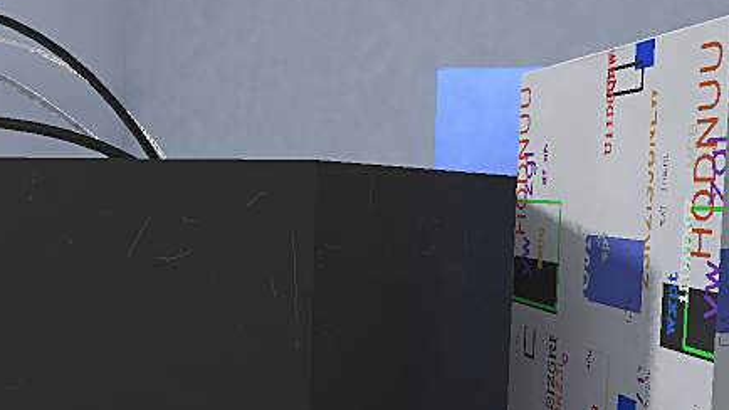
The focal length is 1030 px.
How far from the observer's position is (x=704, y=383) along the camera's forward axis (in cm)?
30.6

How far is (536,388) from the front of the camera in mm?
424

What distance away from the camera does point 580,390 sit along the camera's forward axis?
0.385 metres

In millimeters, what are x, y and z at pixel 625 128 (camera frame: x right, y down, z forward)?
(87, -25, 359)

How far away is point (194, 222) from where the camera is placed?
37.3 centimetres

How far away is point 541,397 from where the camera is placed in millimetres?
419

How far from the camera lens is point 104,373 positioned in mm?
389

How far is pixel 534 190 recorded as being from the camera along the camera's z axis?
0.434 meters

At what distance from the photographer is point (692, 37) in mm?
320

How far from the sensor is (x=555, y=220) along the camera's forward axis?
0.413 m
